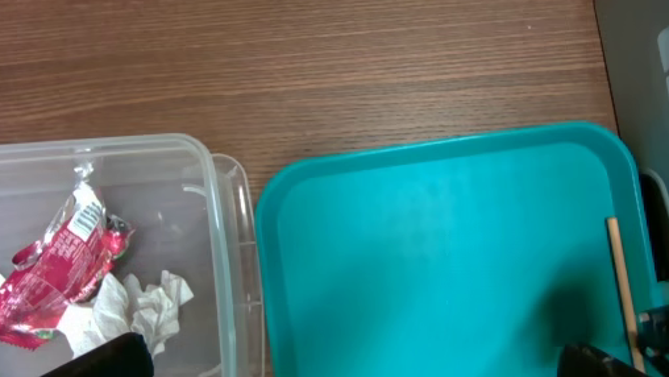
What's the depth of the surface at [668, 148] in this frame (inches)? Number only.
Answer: 11.9
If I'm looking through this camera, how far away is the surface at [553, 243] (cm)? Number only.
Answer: 33.5
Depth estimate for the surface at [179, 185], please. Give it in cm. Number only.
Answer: 33.9
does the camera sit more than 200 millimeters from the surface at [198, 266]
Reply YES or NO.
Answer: YES
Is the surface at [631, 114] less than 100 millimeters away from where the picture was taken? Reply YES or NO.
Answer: NO
